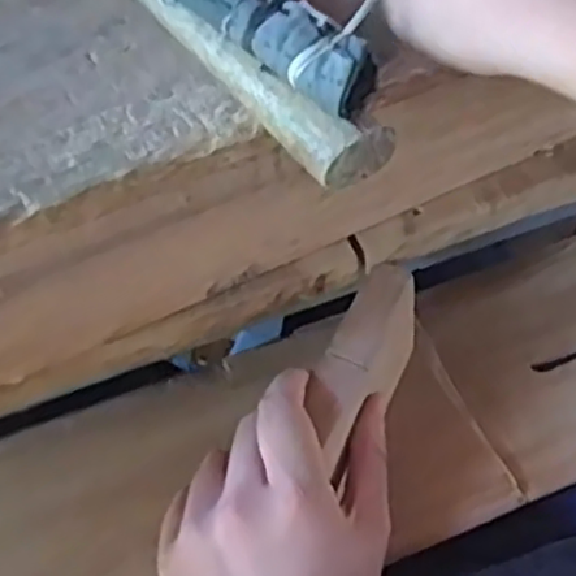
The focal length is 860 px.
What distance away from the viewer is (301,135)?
1.065 ft

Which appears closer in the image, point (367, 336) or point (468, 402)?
point (367, 336)

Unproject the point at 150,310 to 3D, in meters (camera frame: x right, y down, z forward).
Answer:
(-0.063, 0.010, 0.414)

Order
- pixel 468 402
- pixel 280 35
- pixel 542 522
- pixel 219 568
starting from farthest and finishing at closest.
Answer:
1. pixel 468 402
2. pixel 542 522
3. pixel 219 568
4. pixel 280 35

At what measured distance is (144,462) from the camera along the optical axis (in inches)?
18.09

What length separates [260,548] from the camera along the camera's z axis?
34.9cm

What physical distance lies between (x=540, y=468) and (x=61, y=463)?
246mm

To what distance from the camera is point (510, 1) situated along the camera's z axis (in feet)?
0.91

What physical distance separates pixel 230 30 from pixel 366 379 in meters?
0.17

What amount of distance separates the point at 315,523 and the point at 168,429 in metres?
0.14

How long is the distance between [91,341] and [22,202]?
89 mm

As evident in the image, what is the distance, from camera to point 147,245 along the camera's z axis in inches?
15.38

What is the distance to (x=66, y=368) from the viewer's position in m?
0.42

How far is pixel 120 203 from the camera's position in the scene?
0.36m

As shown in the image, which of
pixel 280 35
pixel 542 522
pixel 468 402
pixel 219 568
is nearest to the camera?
pixel 280 35

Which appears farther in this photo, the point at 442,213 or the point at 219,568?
the point at 442,213

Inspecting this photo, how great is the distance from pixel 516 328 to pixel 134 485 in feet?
0.75

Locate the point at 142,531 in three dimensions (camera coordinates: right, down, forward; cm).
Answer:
(-6.8, 11.7, 43.1)

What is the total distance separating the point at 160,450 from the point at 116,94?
0.622 ft

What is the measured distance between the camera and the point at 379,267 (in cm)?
45.0

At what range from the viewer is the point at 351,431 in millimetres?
401

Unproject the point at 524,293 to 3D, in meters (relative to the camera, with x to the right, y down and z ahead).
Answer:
(0.145, 0.003, 0.513)

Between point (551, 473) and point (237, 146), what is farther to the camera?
point (551, 473)
